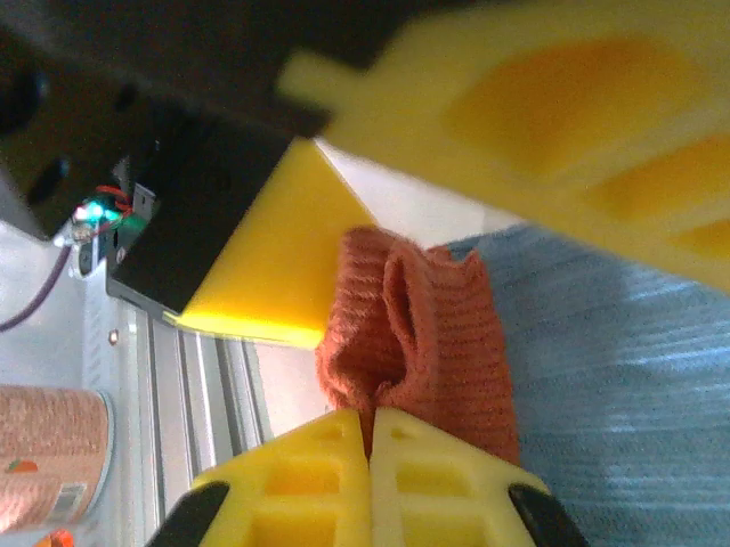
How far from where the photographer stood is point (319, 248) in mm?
110

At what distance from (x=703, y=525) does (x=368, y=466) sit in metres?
0.068

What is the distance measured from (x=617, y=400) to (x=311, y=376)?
0.101 m

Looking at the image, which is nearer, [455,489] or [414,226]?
[455,489]

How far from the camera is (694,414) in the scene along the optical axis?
0.292 feet

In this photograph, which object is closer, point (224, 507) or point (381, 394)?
point (224, 507)

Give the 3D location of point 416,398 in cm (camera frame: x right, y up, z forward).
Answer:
(1.1, -2.6, 9.4)

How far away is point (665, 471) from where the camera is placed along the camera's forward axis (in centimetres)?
9.1

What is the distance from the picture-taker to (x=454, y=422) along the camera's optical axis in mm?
99

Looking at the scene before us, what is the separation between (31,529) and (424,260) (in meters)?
0.251

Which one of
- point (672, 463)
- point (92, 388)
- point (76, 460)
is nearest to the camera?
point (672, 463)

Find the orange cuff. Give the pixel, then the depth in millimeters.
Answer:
[416,319], 102 millimeters

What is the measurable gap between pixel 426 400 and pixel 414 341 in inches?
0.54

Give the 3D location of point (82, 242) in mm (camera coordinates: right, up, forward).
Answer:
(-225, 25, 357)

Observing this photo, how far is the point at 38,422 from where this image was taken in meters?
0.221

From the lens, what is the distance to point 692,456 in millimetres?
88

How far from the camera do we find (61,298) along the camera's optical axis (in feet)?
1.260

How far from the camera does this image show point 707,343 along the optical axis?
0.294 feet
